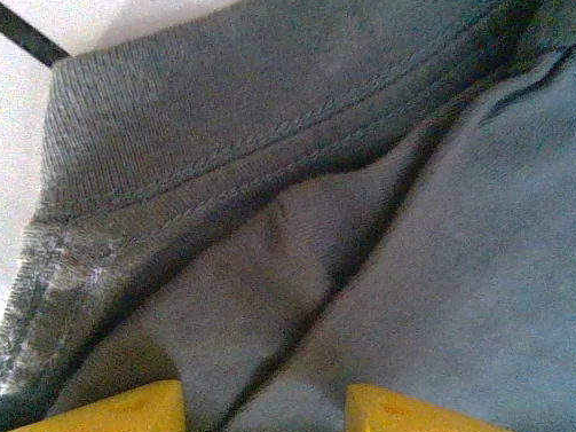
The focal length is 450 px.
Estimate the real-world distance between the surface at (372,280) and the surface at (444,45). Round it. Estimated: 0.05 m.
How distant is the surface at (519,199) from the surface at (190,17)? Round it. Straight line: 0.08 m.
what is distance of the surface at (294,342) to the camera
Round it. Estimated at 0.10 m.
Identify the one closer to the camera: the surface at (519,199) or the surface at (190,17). Looks like the surface at (190,17).
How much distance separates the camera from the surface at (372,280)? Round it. Roughly 0.10 m from the viewpoint.
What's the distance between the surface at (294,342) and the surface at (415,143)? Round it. 0.05 m
